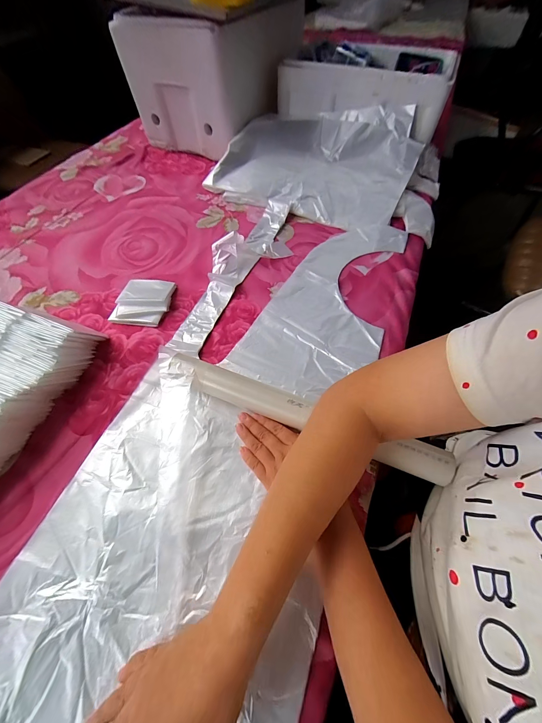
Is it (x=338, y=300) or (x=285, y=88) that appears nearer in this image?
(x=338, y=300)

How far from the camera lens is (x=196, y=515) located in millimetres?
300

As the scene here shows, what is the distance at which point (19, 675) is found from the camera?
240 mm

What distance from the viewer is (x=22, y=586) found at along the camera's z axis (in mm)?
269

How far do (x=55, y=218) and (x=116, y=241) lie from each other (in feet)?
0.565

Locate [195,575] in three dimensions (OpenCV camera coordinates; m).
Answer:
(-0.076, 0.217, 0.274)

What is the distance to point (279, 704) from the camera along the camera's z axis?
0.230 meters

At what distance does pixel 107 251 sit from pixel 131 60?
1.403ft

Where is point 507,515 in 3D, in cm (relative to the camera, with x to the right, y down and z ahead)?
(15.9, 10.3, 18.2)

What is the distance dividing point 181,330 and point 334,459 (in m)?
0.316

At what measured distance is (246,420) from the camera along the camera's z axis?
350 mm

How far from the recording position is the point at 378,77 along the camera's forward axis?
0.581m

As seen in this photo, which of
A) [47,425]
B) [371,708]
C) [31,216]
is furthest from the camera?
[31,216]

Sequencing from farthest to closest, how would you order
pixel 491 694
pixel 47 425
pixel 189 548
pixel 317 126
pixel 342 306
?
pixel 317 126, pixel 342 306, pixel 47 425, pixel 189 548, pixel 491 694

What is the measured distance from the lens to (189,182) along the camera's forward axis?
650 mm

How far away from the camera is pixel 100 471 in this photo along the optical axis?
324mm

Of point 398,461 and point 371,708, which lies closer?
point 371,708

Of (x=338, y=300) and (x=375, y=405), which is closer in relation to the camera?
(x=375, y=405)

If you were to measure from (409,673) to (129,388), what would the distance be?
1.319 ft

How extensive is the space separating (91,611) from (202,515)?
125 mm

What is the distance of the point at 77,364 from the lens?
0.383 m

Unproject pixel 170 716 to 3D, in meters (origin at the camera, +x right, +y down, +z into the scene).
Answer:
(-0.067, 0.235, 0.179)

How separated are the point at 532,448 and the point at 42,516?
46.4cm
